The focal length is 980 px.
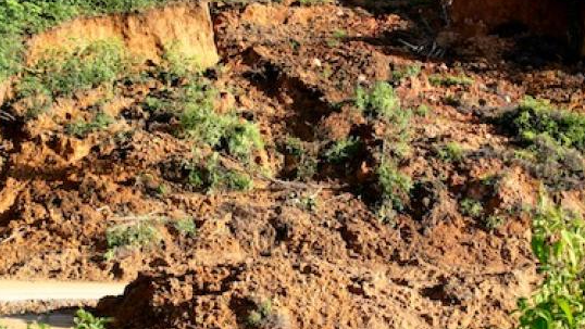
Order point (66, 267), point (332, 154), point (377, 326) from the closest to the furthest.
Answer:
point (377, 326)
point (66, 267)
point (332, 154)

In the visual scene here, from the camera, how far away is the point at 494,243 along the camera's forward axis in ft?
57.6

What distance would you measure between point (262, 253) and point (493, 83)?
8.16 meters

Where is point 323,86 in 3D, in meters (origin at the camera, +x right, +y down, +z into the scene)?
(0.67, -1.70, 21.24)

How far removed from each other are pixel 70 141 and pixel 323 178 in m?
5.01

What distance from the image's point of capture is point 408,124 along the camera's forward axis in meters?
20.0

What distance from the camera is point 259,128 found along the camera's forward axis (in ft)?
66.4

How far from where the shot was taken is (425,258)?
17279mm

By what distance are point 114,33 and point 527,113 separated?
9287 millimetres

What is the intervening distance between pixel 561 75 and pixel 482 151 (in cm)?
440

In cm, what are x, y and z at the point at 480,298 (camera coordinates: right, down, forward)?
(268, 191, 1411)

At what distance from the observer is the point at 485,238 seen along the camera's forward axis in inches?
696

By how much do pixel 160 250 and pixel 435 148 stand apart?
19.4 feet

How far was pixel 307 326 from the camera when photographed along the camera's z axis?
42.2 ft

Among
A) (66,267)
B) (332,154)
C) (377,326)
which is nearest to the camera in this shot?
(377,326)

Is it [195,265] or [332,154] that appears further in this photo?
[332,154]

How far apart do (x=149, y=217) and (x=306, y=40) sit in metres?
7.67

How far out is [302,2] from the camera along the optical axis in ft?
81.8

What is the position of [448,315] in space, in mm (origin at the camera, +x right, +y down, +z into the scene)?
(2162, 2096, 13657)

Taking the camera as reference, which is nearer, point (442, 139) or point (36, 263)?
point (36, 263)

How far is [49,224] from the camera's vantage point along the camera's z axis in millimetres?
17594

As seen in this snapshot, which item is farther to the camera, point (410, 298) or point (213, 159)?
point (213, 159)

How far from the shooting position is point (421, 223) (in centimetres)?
1790
